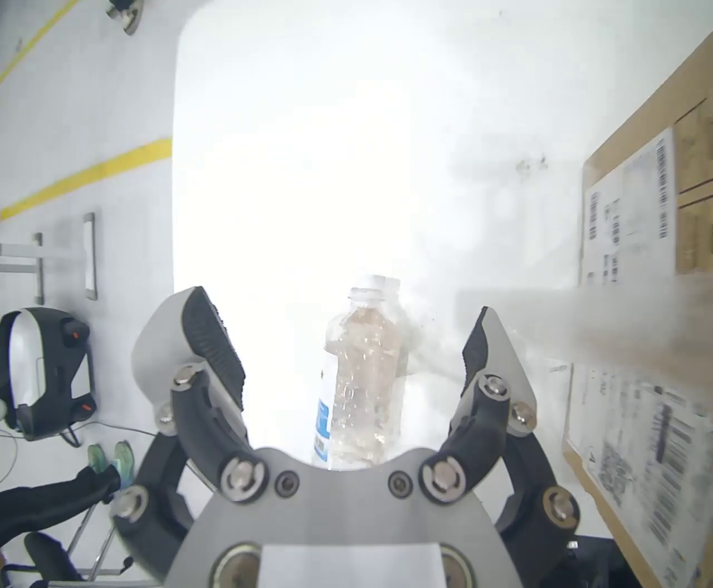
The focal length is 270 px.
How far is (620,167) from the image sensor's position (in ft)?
0.473

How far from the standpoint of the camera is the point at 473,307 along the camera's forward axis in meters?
0.230

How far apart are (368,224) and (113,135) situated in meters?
1.818

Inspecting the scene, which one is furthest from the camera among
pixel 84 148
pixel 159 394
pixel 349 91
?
pixel 84 148

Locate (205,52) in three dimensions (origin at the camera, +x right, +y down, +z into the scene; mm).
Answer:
(-182, -315, 318)

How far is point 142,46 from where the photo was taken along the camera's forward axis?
1.228 meters

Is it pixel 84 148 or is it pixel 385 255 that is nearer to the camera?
pixel 385 255

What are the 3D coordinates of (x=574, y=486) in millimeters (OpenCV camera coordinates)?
(191, 160, 207)

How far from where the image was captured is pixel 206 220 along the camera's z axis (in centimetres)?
32.7

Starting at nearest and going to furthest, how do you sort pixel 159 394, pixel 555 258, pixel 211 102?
1. pixel 159 394
2. pixel 555 258
3. pixel 211 102

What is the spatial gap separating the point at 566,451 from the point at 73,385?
2.072 m

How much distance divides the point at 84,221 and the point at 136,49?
37.59 inches

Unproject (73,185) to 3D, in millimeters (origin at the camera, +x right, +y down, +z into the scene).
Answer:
(-1606, -660, 1439)

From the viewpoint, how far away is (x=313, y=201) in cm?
27.6

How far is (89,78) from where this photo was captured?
1.382 metres

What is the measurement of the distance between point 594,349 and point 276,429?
30.9 centimetres

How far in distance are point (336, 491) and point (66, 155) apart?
7.844 ft

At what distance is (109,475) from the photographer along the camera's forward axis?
51.83 inches

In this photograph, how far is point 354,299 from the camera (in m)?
0.261

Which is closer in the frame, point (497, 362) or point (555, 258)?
point (497, 362)

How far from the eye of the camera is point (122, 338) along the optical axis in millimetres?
1321

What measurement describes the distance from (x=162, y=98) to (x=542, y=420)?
176.3 centimetres

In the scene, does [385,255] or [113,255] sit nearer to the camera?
[385,255]
